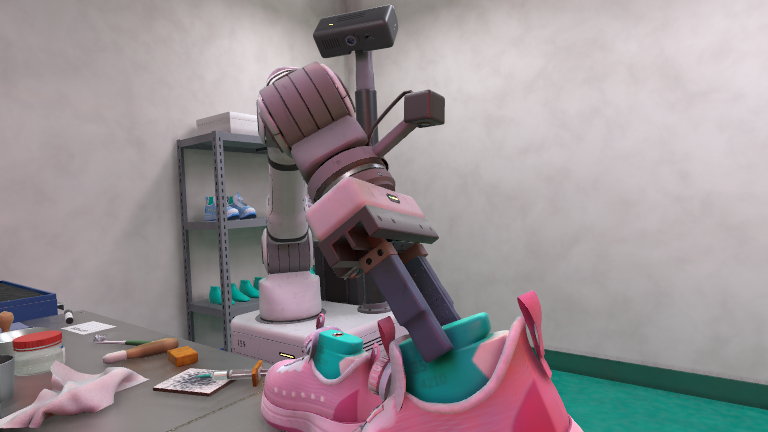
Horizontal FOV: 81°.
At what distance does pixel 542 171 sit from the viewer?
2.776 meters

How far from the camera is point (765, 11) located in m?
2.103

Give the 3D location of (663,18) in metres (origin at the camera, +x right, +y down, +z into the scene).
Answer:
(1.469, -1.038, 2.350)

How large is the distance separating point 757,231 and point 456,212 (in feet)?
5.365

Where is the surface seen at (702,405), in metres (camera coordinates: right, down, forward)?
(1.594, 0.948, 2.239)

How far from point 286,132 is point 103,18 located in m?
2.499

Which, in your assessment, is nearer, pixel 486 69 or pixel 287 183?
pixel 287 183

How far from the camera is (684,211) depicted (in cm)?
233.7

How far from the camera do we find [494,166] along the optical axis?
2967mm

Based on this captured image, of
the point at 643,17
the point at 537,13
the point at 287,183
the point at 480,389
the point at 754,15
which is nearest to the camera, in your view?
the point at 480,389

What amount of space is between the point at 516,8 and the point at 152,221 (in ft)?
8.258

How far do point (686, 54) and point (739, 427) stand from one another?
1.806 metres

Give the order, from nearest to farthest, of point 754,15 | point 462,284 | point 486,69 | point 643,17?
point 754,15, point 643,17, point 486,69, point 462,284

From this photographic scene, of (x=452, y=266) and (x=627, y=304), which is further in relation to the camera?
(x=452, y=266)

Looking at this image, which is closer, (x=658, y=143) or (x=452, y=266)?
(x=658, y=143)

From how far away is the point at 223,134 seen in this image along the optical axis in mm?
2336

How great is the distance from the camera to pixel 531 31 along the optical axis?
109.19 inches

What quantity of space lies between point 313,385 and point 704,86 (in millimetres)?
2569

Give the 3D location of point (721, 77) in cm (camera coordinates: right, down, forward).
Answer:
(167.2, -68.6, 221.6)

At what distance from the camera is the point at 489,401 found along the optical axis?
10.88 inches

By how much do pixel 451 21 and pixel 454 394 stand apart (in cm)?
320.2

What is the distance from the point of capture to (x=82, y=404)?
0.639m

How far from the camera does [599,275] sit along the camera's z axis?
2.605 metres
